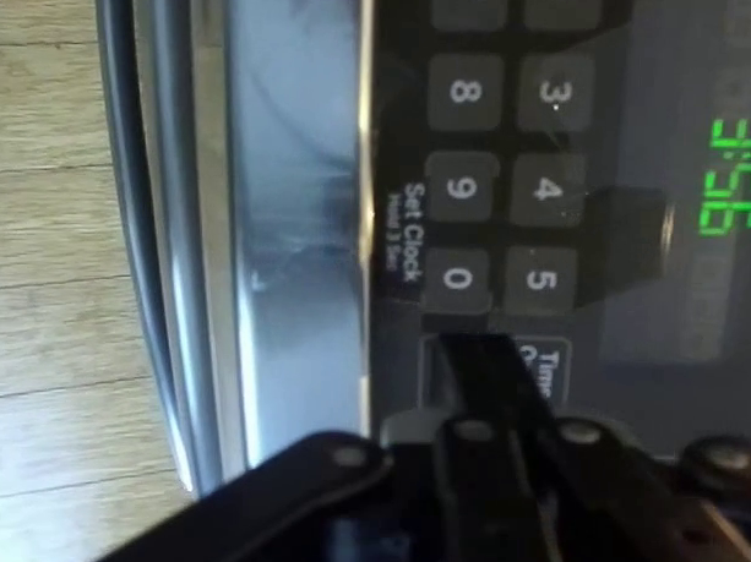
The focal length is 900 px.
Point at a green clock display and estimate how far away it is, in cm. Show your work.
Pixel: (734, 178)
Edges: (727, 234), (742, 118)
Span in pixels = sqrt((742 - 727)^2 + (234 - 118)^2) = 117 px
True span ≈ 2.3 cm
Depth = focal length * true span / span in pixels = 900 * 2.3 / 117 = 17.7 cm
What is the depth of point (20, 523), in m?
1.161
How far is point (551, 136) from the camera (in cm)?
17.6
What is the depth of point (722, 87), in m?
0.173
